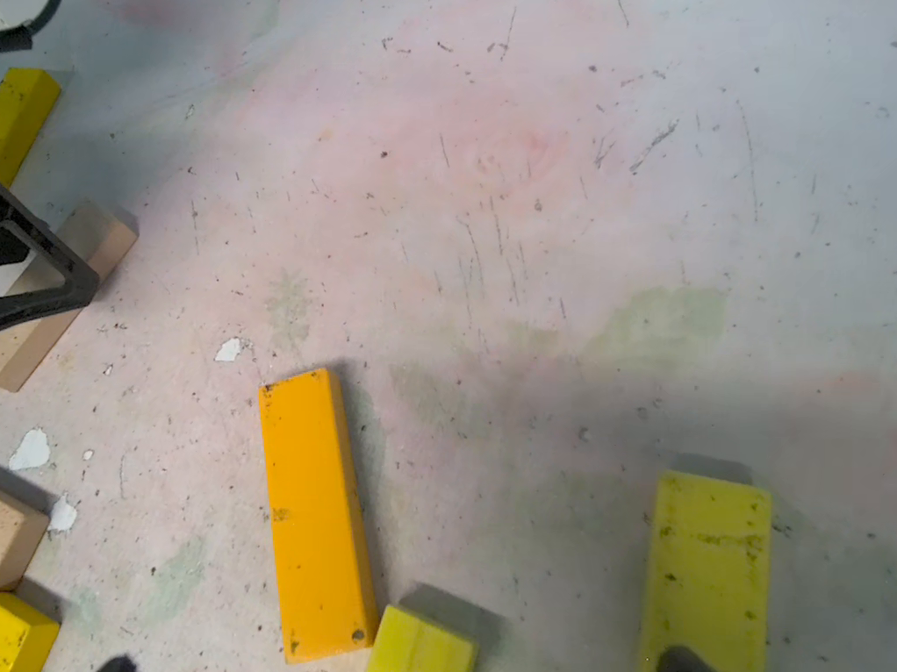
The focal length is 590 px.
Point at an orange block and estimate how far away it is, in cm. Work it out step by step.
Pixel: (315, 514)
Endpoints: (270, 519), (362, 510)
Span in pixels = sqrt((362 - 270)^2 + (519 - 510)^2) = 92 px
Actual span ≈ 3.2 cm
Distance = focal length * actual span / span in pixels = 590 * 3.2 / 92 = 20.5 cm
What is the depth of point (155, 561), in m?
0.23
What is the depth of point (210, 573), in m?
0.22
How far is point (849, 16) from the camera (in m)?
0.23
